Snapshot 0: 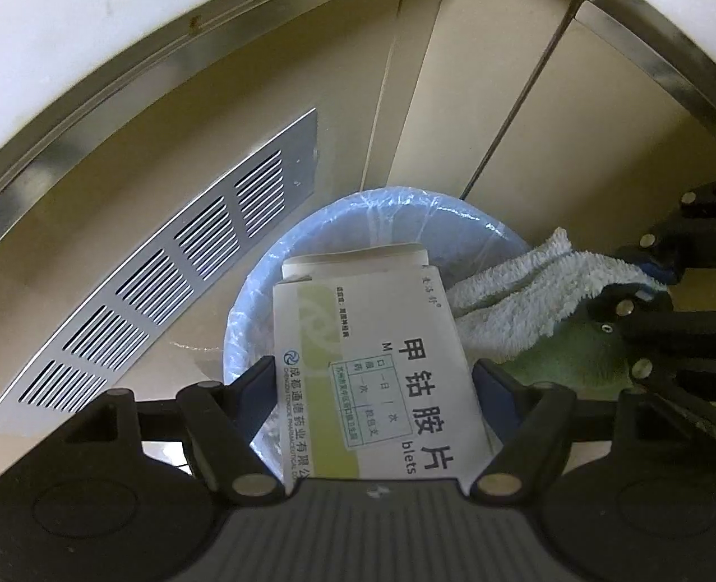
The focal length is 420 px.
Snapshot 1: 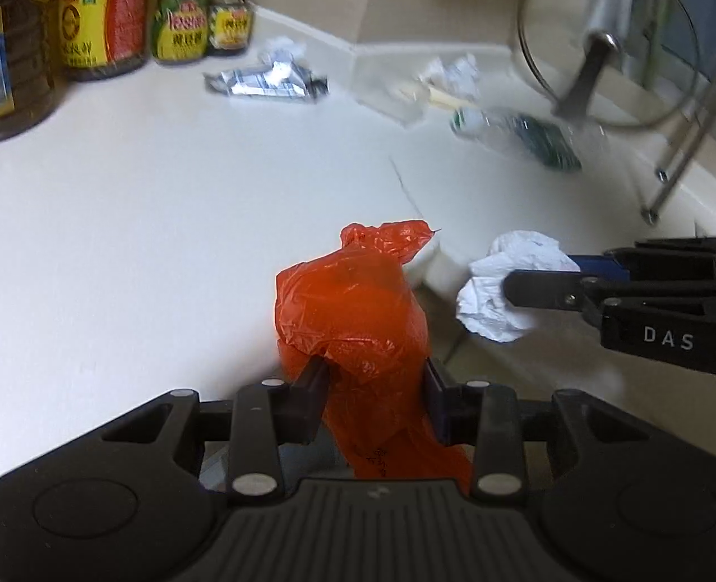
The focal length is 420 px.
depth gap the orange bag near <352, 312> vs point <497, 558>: 100 mm
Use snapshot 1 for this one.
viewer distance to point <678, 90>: 541 mm
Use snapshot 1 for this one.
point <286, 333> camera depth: 149 mm
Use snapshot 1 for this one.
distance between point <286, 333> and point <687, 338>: 142 mm
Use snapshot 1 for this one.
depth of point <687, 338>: 108 mm
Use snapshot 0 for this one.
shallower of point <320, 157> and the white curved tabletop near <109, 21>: the white curved tabletop near <109, 21>
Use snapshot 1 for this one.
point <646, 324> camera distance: 122 mm
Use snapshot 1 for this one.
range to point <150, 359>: 185 mm
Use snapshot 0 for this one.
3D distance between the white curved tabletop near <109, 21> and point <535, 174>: 261 mm
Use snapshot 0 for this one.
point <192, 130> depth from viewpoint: 137 mm
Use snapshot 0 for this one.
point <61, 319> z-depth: 141 mm
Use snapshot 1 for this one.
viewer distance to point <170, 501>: 56 mm
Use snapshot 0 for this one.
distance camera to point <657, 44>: 131 mm
